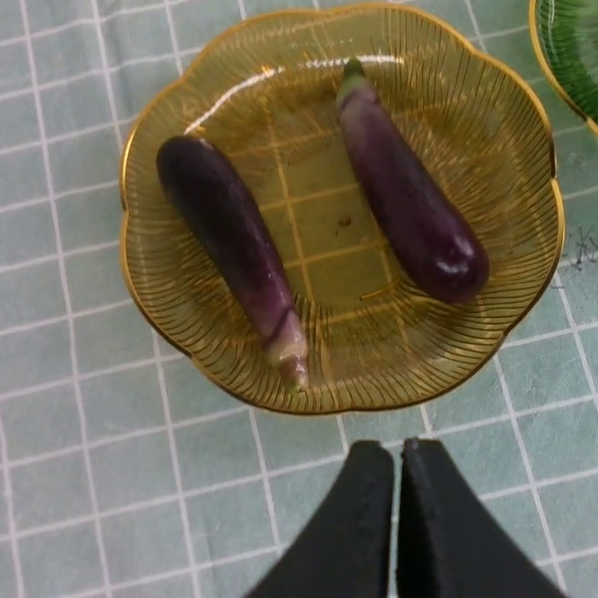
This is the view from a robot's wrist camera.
From where the picture was taken, the amber plate located at (x=400, y=345) is about 42.9 cm away.
The stout eggplant located at (x=441, y=254) has a depth from the camera of 40.0 cm.
The 3D distance between the amber plate located at (x=400, y=345) and the stout eggplant located at (x=441, y=254) comes to 6.2 cm.
In real life, the stout eggplant located at (x=441, y=254) is about 14.6 cm long.
The width across the stout eggplant located at (x=441, y=254) works out to 3.8 cm.
